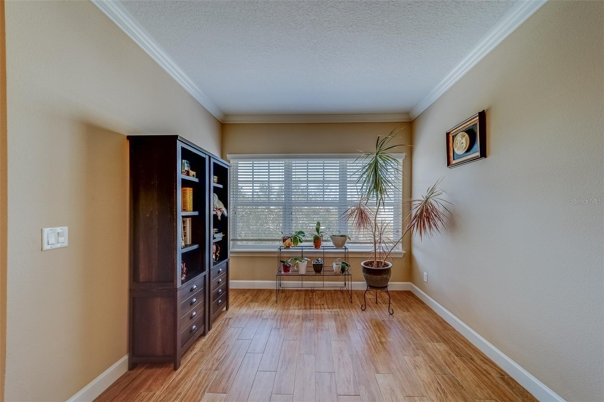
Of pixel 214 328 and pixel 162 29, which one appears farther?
pixel 214 328

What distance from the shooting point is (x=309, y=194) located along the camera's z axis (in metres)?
3.69

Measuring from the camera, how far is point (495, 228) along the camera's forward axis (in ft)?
6.33

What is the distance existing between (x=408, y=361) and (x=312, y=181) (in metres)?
2.46

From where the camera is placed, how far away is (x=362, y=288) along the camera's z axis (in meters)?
3.58

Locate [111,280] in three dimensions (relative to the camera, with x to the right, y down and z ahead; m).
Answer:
(-1.33, 0.55, 1.68)

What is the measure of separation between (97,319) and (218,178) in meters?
1.73

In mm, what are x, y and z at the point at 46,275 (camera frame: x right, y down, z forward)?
(-1351, 394, 1279)

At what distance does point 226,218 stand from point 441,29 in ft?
9.09

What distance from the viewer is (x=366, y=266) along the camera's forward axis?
2947 mm

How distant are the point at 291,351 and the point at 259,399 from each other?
1.76 ft

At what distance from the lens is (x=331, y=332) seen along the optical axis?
2.36 meters

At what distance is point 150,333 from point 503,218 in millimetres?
2837

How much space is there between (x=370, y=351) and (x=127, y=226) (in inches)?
86.3

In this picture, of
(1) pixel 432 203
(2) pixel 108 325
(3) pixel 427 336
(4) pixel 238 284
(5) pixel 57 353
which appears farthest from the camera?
(4) pixel 238 284

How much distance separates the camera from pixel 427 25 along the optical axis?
1.84 meters

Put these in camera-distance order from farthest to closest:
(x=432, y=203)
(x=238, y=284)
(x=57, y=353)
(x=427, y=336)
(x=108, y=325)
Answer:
(x=238, y=284) → (x=432, y=203) → (x=427, y=336) → (x=108, y=325) → (x=57, y=353)

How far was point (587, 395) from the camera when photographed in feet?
4.20

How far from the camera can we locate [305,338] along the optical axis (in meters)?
2.25

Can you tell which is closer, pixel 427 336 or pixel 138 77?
pixel 138 77

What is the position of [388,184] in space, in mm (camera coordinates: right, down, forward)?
(1140, -212, 3195)

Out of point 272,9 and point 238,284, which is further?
point 238,284

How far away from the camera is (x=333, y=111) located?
3.46m
